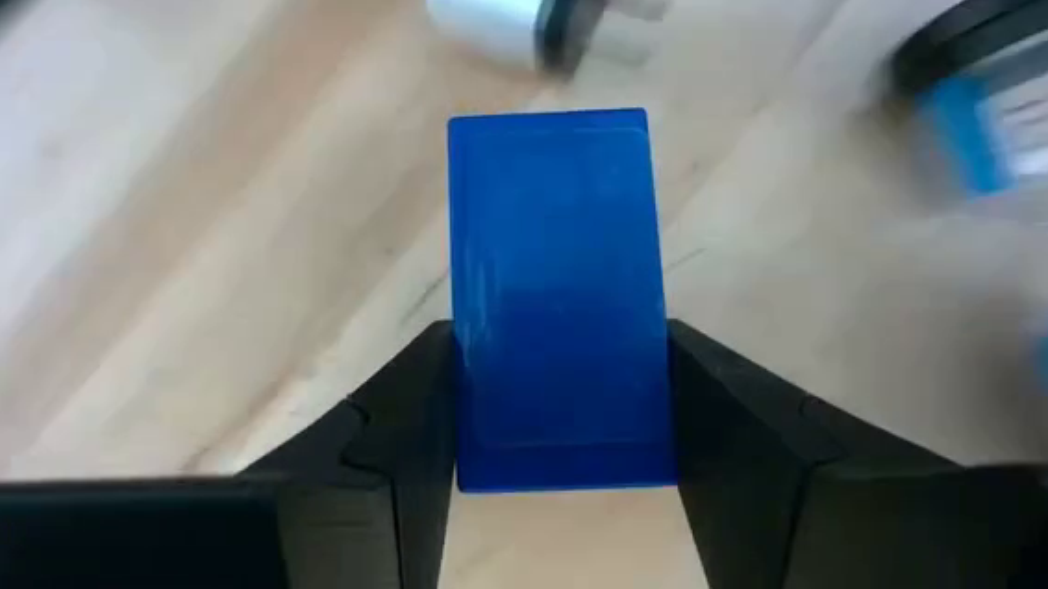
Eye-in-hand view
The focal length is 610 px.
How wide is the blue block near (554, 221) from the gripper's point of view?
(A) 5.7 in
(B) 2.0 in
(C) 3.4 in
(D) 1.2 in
(D)
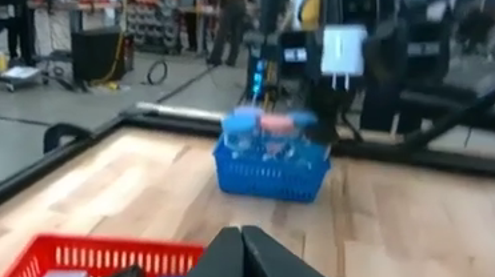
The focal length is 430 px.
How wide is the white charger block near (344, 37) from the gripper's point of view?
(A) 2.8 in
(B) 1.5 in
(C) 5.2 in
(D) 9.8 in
(B)
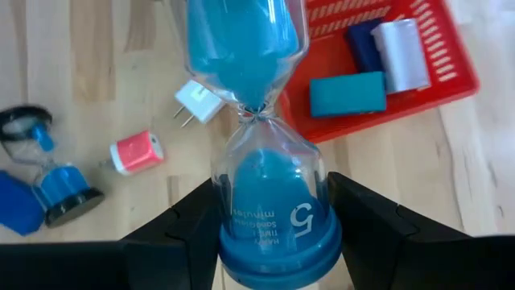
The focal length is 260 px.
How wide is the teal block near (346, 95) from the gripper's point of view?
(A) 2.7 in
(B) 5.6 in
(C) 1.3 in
(C)
